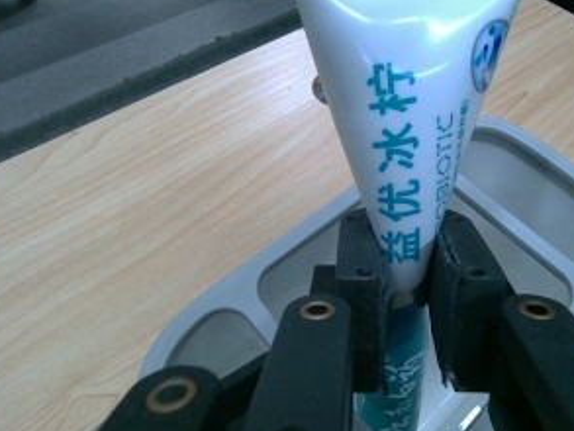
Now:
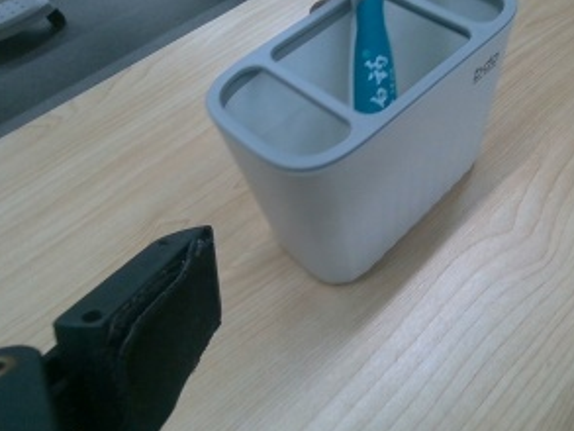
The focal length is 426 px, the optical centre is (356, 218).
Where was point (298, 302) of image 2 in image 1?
out of view
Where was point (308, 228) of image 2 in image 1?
out of view
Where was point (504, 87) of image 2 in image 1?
hidden
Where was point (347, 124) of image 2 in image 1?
out of view
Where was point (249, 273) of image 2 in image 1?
out of view
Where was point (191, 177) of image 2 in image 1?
[132, 320]
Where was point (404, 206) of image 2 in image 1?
out of view
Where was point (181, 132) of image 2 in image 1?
[128, 243]
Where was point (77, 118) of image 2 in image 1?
out of view
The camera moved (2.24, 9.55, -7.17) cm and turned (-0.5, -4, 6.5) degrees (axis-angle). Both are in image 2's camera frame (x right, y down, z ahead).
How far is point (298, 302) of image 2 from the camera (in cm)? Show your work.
In image 1: out of view, so can't triangulate
Estimated depth ≈ 24.6 cm
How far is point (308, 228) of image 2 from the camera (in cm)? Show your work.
In image 1: out of view, so can't triangulate
Estimated depth ≈ 20.0 cm
